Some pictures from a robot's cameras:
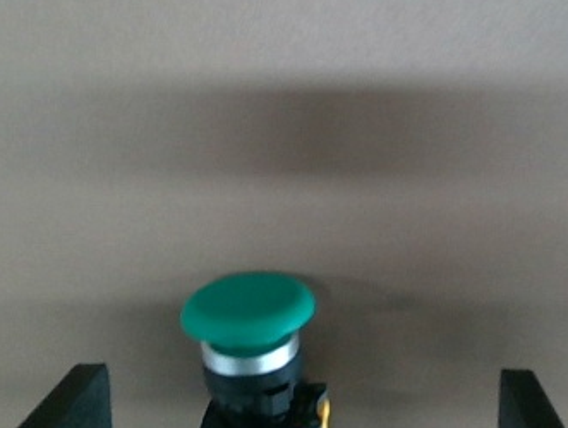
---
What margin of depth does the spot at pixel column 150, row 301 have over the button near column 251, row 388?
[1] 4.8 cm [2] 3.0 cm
[2] 3.0 cm
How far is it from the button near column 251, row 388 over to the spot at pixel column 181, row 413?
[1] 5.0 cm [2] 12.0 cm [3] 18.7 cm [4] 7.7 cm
[1] 5.0 cm
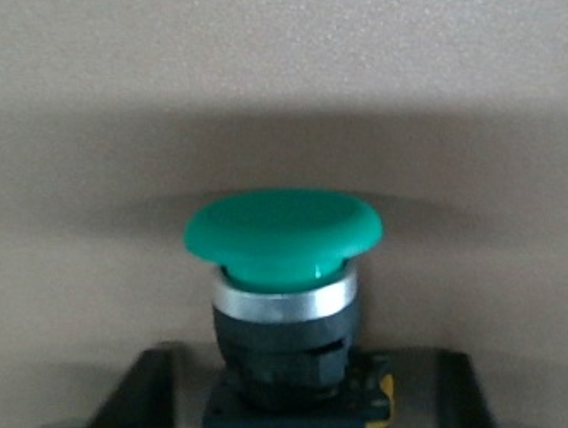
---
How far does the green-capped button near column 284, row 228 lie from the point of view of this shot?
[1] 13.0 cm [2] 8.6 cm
[1] 13.0 cm
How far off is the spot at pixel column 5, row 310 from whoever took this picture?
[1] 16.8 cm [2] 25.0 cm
[1] 16.8 cm
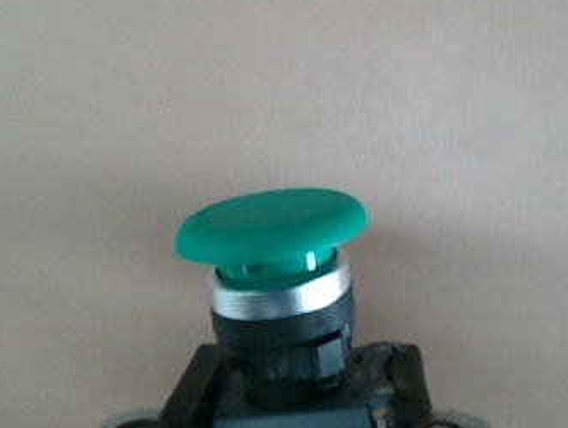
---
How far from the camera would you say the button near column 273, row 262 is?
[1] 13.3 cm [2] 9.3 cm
[1] 13.3 cm
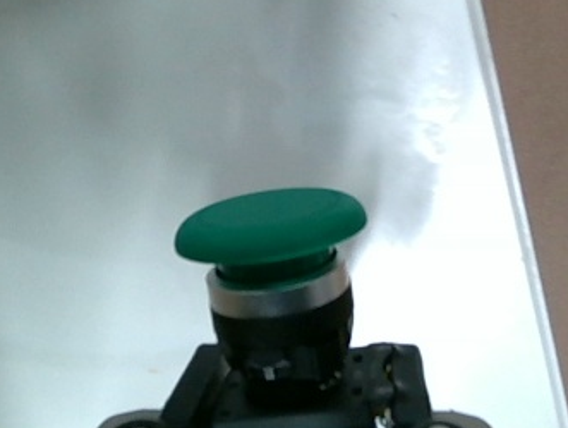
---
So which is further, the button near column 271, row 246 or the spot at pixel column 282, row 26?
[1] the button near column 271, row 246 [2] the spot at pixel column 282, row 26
[2] the spot at pixel column 282, row 26
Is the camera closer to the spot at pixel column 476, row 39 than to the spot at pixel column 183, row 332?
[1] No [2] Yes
[2] Yes
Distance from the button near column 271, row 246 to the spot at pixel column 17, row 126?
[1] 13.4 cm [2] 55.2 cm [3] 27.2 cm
[1] 13.4 cm
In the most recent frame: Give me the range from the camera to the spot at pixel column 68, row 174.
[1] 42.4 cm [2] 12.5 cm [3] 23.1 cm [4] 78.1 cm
[3] 23.1 cm
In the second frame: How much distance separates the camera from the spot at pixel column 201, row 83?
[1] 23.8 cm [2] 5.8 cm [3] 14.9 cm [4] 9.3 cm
[3] 14.9 cm
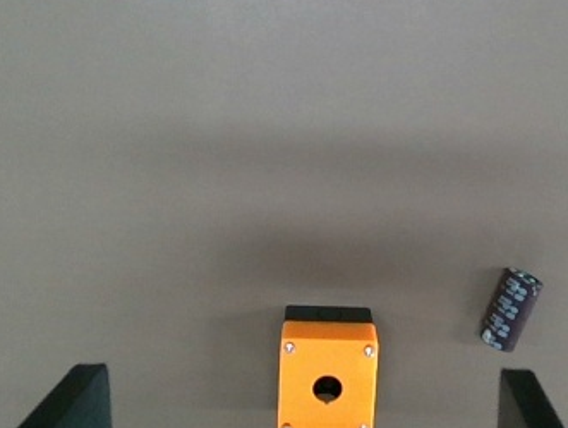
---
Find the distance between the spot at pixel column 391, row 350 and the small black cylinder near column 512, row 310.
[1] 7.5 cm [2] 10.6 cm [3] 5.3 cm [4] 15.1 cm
[2] 10.6 cm
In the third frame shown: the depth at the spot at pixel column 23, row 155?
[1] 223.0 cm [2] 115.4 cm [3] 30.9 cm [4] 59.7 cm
[3] 30.9 cm
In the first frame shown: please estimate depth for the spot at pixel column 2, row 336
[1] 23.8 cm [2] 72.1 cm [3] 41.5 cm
[1] 23.8 cm
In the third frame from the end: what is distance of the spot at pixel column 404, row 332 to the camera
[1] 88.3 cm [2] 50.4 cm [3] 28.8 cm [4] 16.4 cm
[3] 28.8 cm
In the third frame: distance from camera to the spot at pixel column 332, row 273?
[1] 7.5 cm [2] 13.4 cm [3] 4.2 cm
[2] 13.4 cm
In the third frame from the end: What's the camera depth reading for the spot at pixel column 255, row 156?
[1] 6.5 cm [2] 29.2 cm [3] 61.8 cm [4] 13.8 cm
[2] 29.2 cm
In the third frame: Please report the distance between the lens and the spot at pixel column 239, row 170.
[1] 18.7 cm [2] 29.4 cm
[2] 29.4 cm
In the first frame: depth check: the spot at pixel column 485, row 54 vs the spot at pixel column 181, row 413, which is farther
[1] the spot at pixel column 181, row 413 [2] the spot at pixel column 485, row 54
[1] the spot at pixel column 181, row 413
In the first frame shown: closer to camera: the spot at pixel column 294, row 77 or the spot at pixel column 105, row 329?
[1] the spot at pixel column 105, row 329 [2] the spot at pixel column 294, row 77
[2] the spot at pixel column 294, row 77
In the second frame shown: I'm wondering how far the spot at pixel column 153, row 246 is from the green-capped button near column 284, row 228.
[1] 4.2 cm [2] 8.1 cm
[1] 4.2 cm
